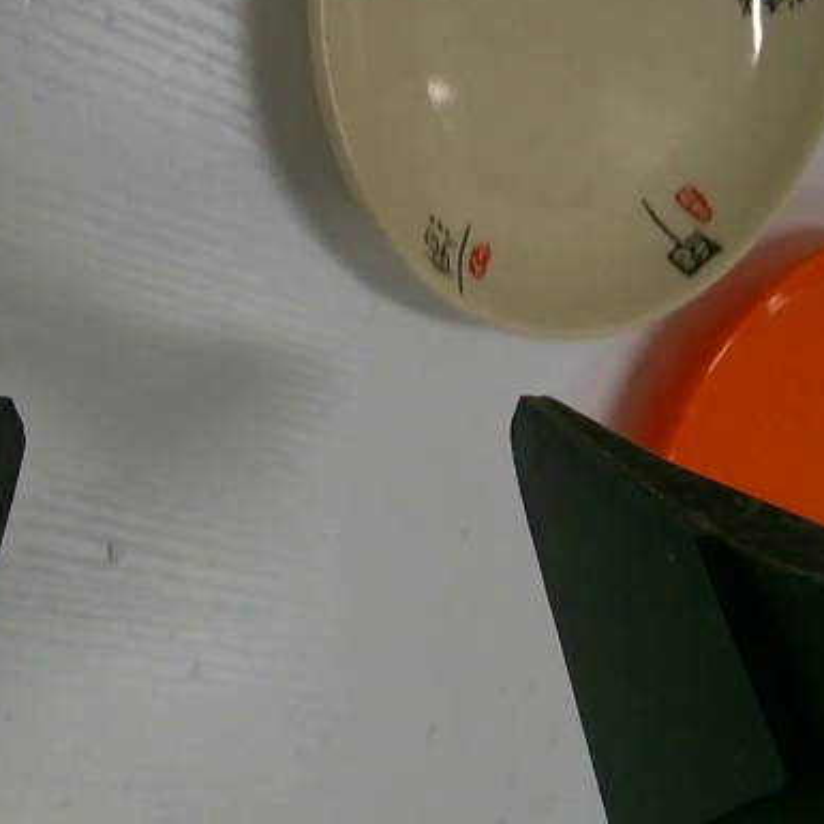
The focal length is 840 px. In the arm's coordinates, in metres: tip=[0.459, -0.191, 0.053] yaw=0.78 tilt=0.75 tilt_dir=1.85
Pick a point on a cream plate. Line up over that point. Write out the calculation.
Cream plate: pixel (585, 1)
Where the gripper would land: (202, 361)
Gap right in the image ≈ 0.090 m
Gap up in the image ≈ 0.075 m
Image right, in the arm's axes = (cos(yaw), sin(yaw)) = (cos(0.78), sin(0.78)) = (0.711, 0.703)
Image up, in the arm's axes = (-sin(yaw), cos(yaw)) = (-0.703, 0.711)
Move = gap right · image right + gap up · image up = 0.090 · (0.711, 0.703) + 0.075 · (-0.703, 0.711) = (0.011, 0.117) m
Target = tip + move = (0.459, -0.191) + (0.011, 0.117) = (0.470, -0.074) m
Distance to move = √(0.011² + 0.117²) = 0.118 m
Lined up already (within 0.02 m)? 0.118 ≥ 0.02, so no
